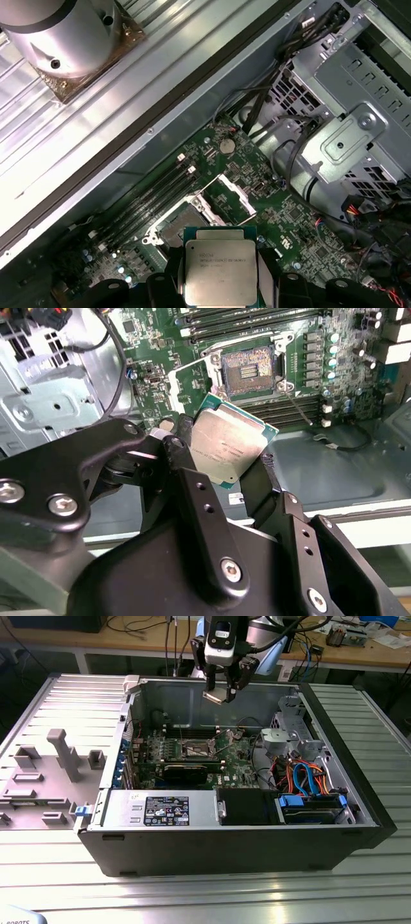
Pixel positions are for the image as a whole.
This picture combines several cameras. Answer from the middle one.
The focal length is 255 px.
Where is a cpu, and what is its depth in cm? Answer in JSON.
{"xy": [228, 446], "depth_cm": 14.8}
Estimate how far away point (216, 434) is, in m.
0.145
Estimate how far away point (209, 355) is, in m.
0.278
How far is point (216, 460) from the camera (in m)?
0.153
